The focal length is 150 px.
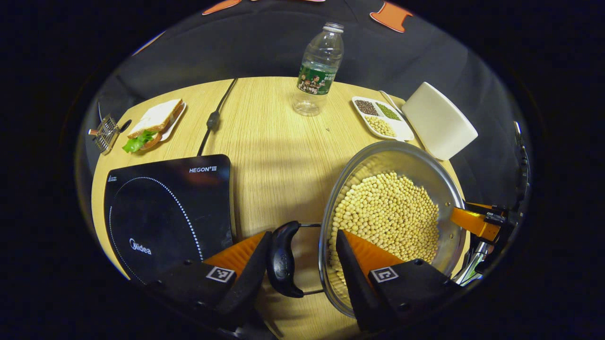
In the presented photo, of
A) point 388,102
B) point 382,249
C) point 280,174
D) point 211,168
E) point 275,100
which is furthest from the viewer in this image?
point 388,102

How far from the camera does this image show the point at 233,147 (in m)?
0.23

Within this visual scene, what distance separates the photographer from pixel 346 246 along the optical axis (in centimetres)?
11.1

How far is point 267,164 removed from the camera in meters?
0.22

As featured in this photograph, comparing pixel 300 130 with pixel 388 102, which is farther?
pixel 388 102

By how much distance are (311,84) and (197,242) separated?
12.09 inches

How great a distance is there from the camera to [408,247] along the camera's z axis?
0.17 m

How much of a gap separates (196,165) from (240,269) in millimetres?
151

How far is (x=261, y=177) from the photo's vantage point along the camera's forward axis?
0.690 ft

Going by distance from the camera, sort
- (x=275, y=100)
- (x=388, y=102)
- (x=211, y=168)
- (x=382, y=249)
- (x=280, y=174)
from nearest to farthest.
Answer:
(x=382, y=249) → (x=211, y=168) → (x=280, y=174) → (x=275, y=100) → (x=388, y=102)

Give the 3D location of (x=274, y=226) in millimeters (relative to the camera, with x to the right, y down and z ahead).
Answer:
(-36, 79, 181)

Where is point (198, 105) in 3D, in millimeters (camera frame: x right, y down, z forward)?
(-246, -183, 261)

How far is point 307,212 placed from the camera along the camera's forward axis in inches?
7.81

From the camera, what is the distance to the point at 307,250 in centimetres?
16.5

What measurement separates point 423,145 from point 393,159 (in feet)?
0.81

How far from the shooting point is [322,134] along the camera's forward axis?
0.913 feet

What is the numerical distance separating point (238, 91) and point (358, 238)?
0.41 m

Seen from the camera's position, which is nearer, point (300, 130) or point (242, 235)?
point (242, 235)

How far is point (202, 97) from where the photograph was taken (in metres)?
0.28

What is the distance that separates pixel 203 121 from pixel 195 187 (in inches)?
7.10

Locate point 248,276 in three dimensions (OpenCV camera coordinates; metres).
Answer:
(-0.034, 0.074, 0.070)

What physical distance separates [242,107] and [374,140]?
299 mm

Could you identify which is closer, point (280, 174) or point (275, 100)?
point (280, 174)
